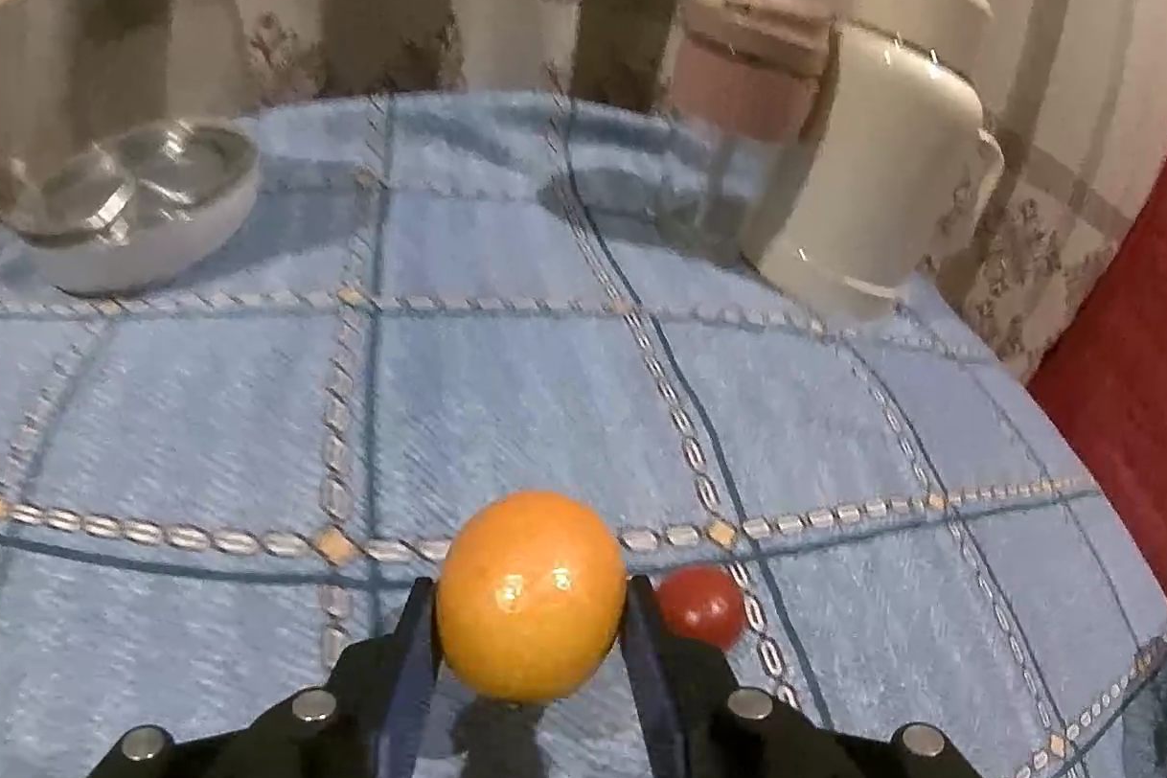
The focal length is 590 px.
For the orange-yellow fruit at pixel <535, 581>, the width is 1.4 inches.
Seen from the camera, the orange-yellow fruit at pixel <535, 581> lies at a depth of 4.0 inches.
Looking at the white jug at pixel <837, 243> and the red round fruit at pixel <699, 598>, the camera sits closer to the red round fruit.
